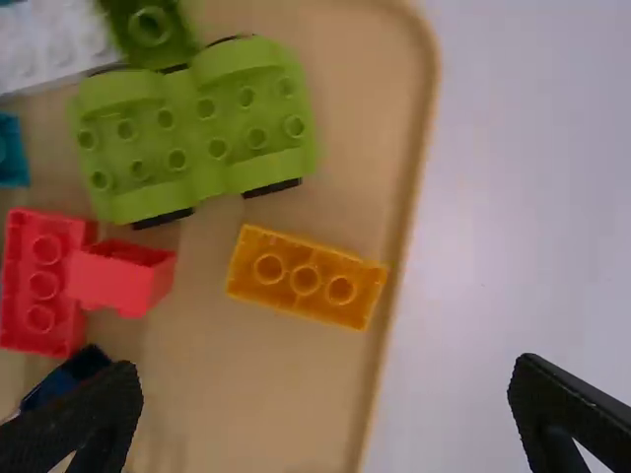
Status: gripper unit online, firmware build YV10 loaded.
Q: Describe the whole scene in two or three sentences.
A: A tan tray with rounded corners holds toy bricks in green, red, orange, white, teal and dark blue. The tray sits on a plain, pale surface that fills the right side of the view. Two black gripper fingertips reach in from the bottom left and bottom right.
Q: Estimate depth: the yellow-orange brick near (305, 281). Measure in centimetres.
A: Around 17.1 centimeters.
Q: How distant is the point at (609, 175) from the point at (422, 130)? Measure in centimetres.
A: Around 10.0 centimeters.
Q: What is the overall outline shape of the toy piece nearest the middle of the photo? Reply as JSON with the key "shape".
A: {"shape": "rectangular"}
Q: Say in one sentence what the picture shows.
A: Several colourful toy building bricks lie in a tan tray on a pale surface, with dark gripper fingers at the lower corners.
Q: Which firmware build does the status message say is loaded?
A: The loaded firmware build is YV10.
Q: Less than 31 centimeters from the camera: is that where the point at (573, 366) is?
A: Yes.
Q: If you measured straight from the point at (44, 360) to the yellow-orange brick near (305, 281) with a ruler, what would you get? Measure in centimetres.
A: Around 13.7 centimeters.
